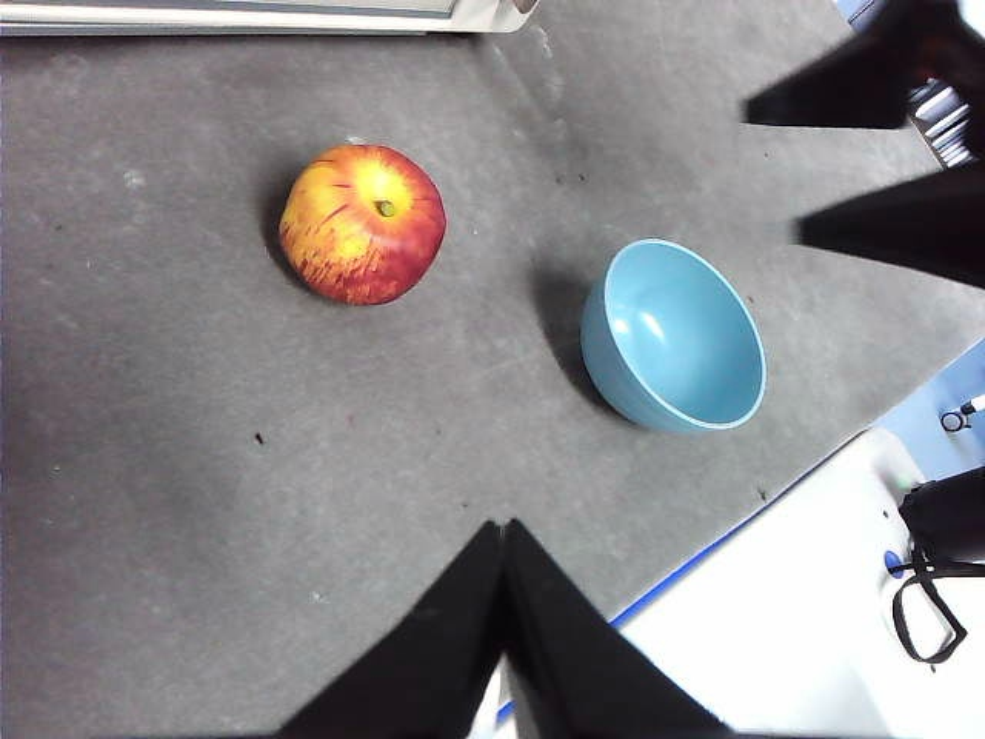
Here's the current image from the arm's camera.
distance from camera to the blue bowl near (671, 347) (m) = 0.46
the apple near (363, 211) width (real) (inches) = 3
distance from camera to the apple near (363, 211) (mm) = 313
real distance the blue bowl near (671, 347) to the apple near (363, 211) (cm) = 24
